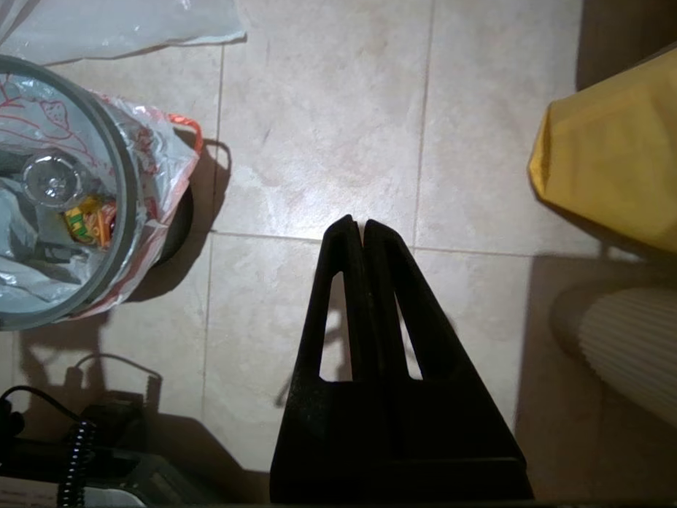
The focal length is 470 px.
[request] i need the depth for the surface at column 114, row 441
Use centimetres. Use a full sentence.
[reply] The surface at column 114, row 441 sits 60.3 centimetres from the camera.
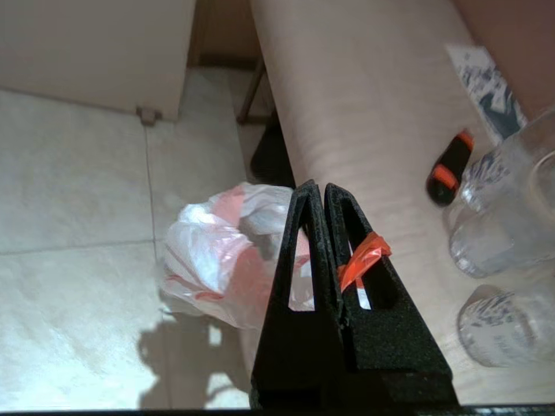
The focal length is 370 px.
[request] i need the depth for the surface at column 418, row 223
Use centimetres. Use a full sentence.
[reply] The surface at column 418, row 223 sits 42.7 centimetres from the camera.
